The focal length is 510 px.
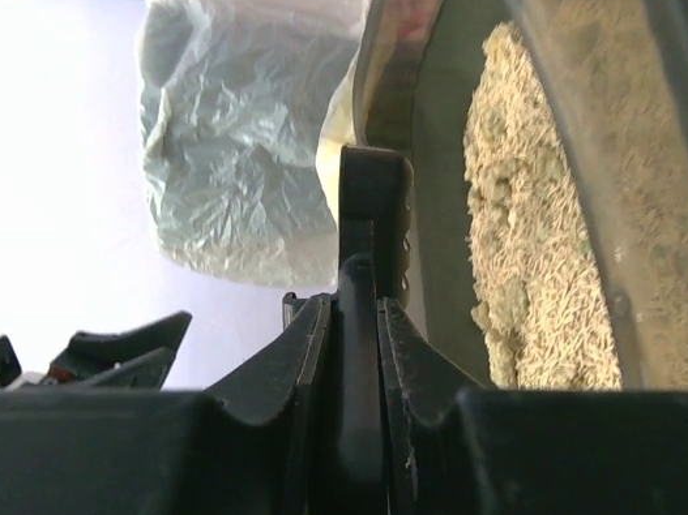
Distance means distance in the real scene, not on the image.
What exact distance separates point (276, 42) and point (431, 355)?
0.362 metres

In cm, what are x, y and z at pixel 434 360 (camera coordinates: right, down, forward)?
(1.7, 1.9, 9.4)

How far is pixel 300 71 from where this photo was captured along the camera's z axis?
1.301 ft

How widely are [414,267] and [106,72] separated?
0.752m

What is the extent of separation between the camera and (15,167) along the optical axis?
850mm

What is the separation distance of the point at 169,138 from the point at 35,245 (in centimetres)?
60.3

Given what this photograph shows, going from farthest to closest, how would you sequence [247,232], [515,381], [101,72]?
[101,72], [247,232], [515,381]

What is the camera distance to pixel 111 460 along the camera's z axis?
1.24 inches

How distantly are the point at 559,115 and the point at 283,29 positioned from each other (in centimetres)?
31.5

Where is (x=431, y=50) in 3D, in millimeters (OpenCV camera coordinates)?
(63, -149, 362)

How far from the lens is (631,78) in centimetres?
13.9

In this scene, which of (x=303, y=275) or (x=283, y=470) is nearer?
(x=283, y=470)

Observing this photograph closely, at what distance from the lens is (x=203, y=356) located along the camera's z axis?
89.2 centimetres

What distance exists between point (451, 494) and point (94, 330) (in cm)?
93.5

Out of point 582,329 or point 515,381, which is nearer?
point 582,329

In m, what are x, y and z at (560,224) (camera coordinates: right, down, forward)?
(0.120, -0.018, 0.280)

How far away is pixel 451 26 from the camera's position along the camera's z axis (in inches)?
13.59

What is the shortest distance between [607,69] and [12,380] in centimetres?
50.4

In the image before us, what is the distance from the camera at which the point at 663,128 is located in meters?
0.135

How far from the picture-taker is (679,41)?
0.452 ft

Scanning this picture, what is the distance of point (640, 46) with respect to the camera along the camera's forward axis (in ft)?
0.468

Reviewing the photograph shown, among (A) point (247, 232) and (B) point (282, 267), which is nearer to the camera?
(A) point (247, 232)

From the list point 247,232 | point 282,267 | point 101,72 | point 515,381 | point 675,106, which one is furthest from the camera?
point 101,72
